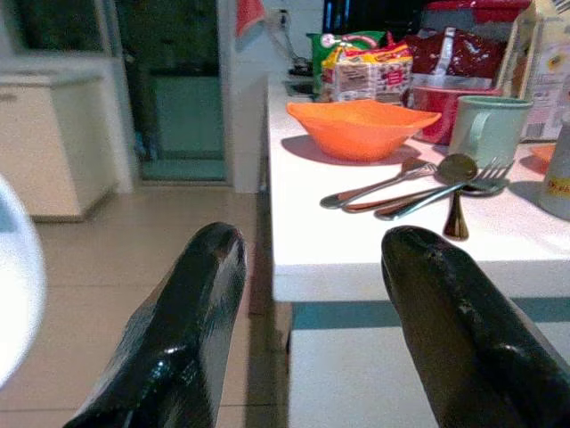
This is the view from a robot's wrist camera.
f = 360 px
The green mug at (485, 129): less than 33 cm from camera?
Nope.

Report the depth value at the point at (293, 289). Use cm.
Approx. 26.9 cm.

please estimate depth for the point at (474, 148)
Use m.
Approx. 0.444 m.

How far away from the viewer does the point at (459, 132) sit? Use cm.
Approx. 46.1 cm.

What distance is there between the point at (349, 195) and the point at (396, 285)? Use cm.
Approx. 27.1 cm.

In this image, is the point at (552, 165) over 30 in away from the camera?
Nope.

